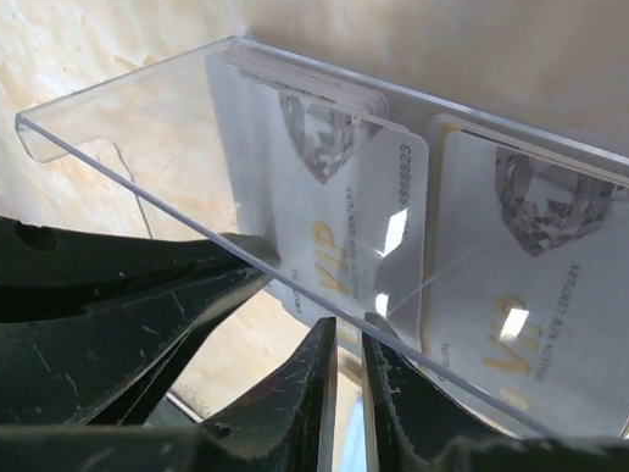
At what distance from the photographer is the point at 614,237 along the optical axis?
9.2cm

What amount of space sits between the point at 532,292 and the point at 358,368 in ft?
0.355

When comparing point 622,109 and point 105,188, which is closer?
point 622,109

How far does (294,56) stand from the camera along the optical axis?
140 mm

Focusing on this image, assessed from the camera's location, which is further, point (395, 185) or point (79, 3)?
point (79, 3)

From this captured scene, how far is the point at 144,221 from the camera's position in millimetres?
284

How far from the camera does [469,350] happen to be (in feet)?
0.450

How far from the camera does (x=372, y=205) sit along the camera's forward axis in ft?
0.433

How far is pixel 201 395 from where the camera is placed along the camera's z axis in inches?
15.77

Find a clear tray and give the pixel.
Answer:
(109, 122)

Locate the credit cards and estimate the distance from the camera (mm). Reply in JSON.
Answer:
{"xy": [567, 288], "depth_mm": 105}

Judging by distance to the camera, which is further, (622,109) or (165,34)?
(165,34)

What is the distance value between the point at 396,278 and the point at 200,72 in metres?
0.085

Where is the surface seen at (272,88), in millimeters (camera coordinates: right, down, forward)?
(-10, -38, 138)

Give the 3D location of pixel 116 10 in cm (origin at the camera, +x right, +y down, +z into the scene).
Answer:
(-6.8, -7.8, 19.1)

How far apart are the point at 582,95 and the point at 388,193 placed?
4.8 centimetres

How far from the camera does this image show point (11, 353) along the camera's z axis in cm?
8.2

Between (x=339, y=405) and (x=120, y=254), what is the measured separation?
145 mm

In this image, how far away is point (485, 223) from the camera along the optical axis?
0.368 feet
